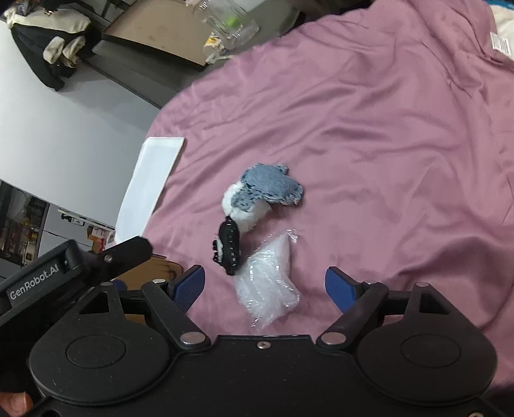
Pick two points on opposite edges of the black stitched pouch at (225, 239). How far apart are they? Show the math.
Actual span ≈ 5.3 cm
Edge pixels: (225, 218), (227, 275)
Span in the image = √((227 − 225)² + (275 − 218)²) = 57 px
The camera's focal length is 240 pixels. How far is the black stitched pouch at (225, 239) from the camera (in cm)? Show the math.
Distance = focal length × actual span / span in the image = 240 × 5.3 / 57 = 22.3 cm
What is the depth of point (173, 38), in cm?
63.1
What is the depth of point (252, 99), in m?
0.339
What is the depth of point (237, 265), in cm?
20.8
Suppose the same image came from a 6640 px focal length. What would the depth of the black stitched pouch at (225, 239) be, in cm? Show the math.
Distance = focal length × actual span / span in the image = 6640 × 5.3 / 57 = 617.4 cm
